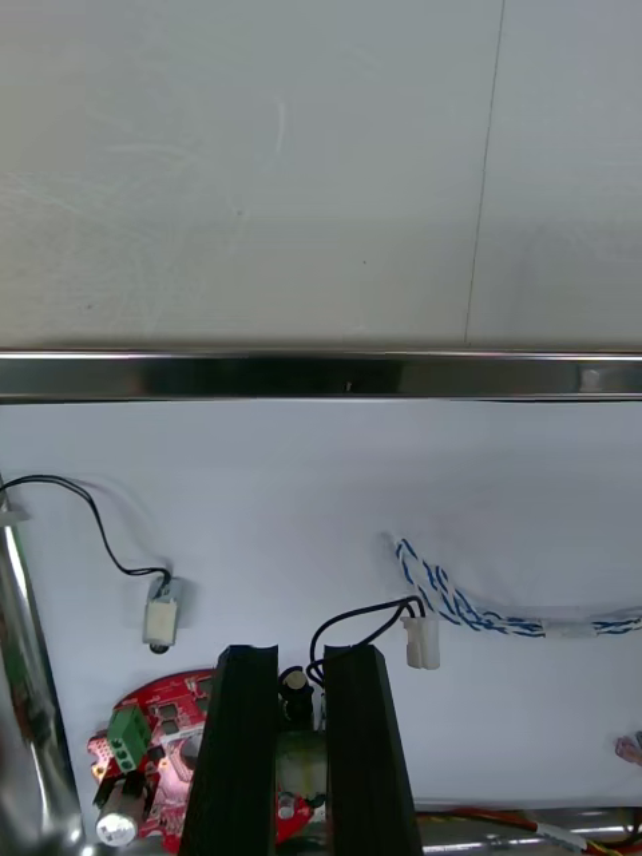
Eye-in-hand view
Give me the direct distance from the green connector near [127, 736] to the round red circuit board near [177, 714]. Reply in plain English.
Straight-line distance, the green connector near [127, 736] to the round red circuit board near [177, 714]: 0.02 m.
Depth of the round red circuit board from the viewer? Use a full sentence.
Relative to the camera, the round red circuit board sits at a depth of 0.20 m.
